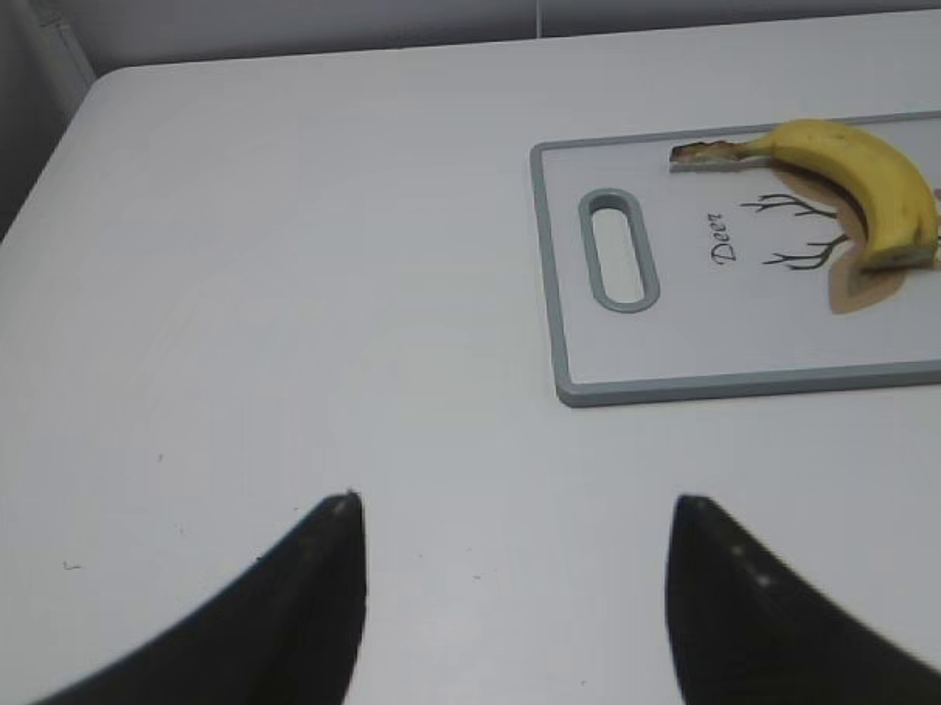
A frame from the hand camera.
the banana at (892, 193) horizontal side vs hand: Right
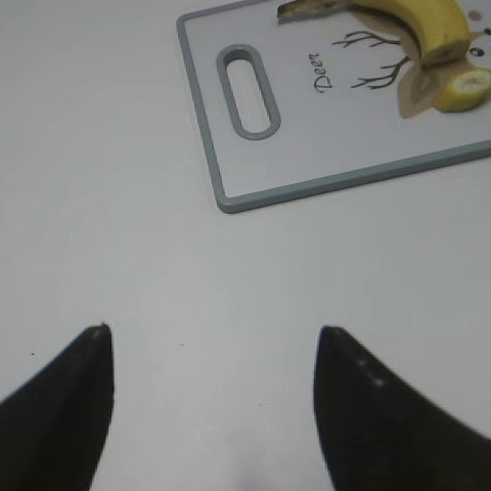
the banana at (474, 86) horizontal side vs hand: Right
